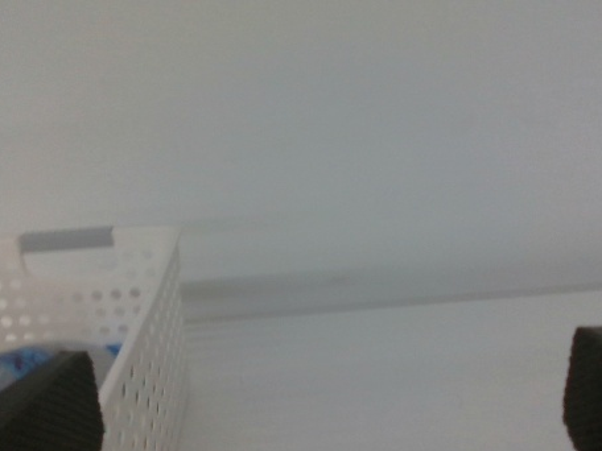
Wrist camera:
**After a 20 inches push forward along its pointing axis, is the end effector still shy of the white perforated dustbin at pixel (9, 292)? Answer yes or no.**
no

